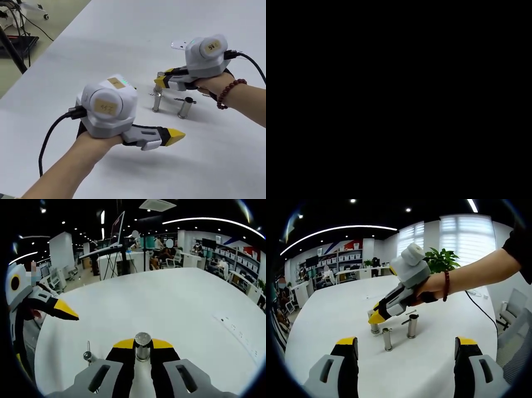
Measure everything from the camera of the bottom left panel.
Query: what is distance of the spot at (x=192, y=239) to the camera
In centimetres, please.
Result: The camera is 361.9 centimetres from the spot at (x=192, y=239).
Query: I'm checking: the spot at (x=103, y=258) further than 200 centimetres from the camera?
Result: no
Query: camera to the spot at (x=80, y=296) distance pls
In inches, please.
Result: Approximately 12.3 inches.
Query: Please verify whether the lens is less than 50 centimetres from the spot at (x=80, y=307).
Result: yes
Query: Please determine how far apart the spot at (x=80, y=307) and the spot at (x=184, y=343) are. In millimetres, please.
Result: 316 millimetres
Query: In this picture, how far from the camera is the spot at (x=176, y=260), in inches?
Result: It's about 119.8 inches away.
